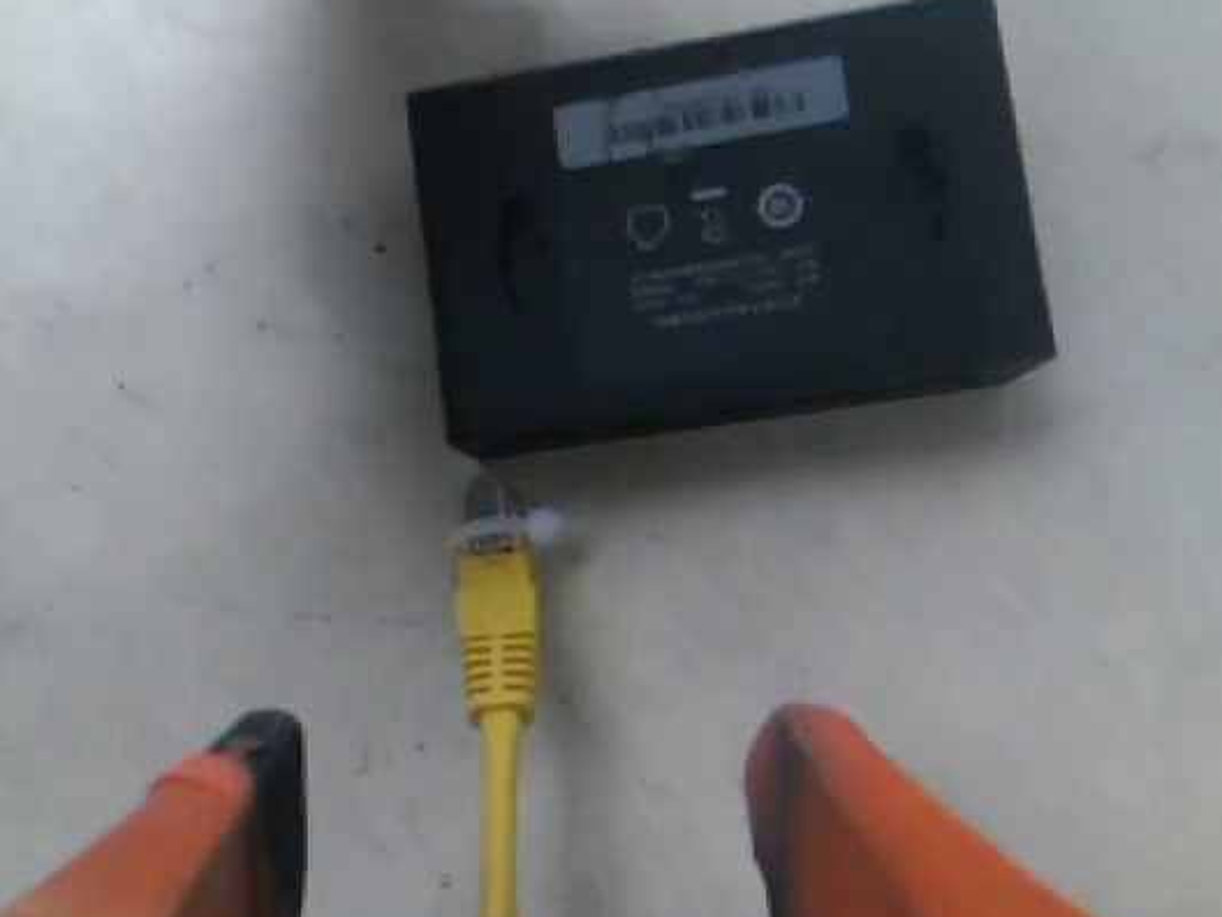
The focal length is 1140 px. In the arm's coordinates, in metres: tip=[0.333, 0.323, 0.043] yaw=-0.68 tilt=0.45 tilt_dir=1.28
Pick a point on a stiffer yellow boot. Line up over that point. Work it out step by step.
Stiffer yellow boot: pixel (498, 642)
Spot straight below the gripper: (603, 718)
Offset right in the picture ≈ -0.013 m
Offset up in the picture ≈ 0.013 m
Picture right, in the arm's axes = (cos(yaw), sin(yaw)) = (cos(-0.68), sin(-0.68)) = (0.778, -0.629)
Picture up, in the arm's axes = (-sin(yaw), cos(yaw)) = (0.629, 0.778)
Move = offset right × picture right + offset up × picture up = -0.013 × (0.778, -0.629) + 0.013 × (0.629, 0.778) = (-0.002, 0.018) m
Goal = tip + move = (0.333, 0.323) + (-0.002, 0.018) = (0.331, 0.341) m
Distance to move = √((-0.002)² + 0.018²) = 0.018 m
Lined up already (within 0.02 m)? 0.018 < 0.02, so yes
